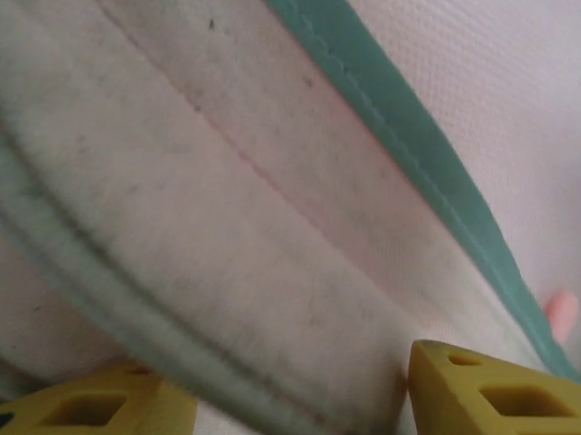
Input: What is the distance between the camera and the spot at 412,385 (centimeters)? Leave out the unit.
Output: 9.1
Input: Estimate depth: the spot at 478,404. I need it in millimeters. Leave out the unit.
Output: 65
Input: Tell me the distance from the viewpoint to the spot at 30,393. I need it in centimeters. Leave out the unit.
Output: 7.6
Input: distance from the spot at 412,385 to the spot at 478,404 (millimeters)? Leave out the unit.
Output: 28
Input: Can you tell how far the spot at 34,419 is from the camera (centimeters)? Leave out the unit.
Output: 6.5
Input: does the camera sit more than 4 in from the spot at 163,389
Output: No
